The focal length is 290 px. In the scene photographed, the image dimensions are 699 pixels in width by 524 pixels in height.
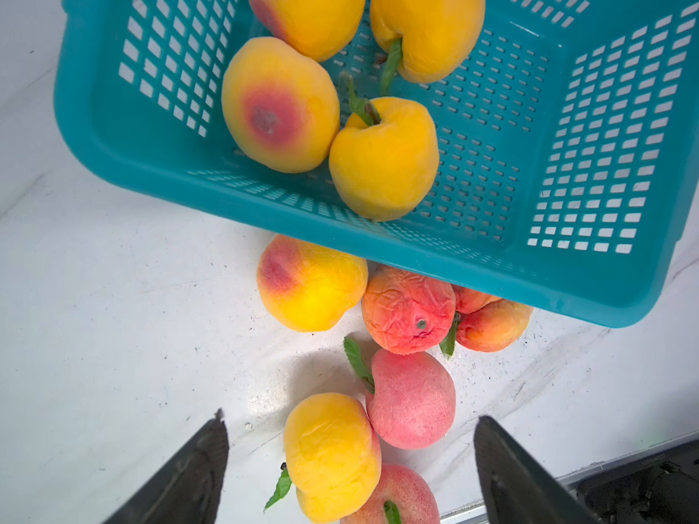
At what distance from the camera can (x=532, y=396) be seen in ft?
1.02

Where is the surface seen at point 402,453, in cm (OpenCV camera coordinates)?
(5.1, 17.5, 28.9)

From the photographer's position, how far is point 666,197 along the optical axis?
19.5 cm

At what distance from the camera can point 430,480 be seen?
0.30m

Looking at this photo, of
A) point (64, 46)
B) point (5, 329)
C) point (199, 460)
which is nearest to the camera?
point (199, 460)

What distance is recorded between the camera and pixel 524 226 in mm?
274

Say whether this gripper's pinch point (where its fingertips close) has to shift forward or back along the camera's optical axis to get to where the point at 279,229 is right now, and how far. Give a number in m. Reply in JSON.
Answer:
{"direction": "forward", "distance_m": 0.051}

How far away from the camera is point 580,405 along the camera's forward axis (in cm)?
32.2

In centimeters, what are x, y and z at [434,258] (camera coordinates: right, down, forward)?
(4.6, -0.2, 16.1)

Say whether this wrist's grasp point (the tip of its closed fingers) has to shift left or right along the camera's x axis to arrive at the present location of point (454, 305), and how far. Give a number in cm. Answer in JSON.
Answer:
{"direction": "right", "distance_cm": 7.6}

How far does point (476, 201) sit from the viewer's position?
27.0 cm

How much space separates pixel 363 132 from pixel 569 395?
333mm

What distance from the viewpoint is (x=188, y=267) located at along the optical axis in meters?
0.23

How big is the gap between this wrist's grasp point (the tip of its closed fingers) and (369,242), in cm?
8.5

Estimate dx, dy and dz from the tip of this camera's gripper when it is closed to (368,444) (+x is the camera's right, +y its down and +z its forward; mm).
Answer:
(16, 71, 115)

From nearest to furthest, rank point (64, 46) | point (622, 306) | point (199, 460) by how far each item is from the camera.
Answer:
point (199, 460)
point (64, 46)
point (622, 306)

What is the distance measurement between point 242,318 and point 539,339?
290 millimetres

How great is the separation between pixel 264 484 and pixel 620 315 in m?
0.30

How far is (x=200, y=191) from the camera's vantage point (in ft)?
0.45

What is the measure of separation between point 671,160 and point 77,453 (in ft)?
1.56

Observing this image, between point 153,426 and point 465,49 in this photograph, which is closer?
point 465,49

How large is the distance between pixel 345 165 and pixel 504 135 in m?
0.17

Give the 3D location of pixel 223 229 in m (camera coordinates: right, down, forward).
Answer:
(-0.103, -0.025, 0.237)

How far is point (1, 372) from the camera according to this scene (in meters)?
0.21

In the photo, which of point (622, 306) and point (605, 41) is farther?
point (605, 41)

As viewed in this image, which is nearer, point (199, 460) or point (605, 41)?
point (199, 460)
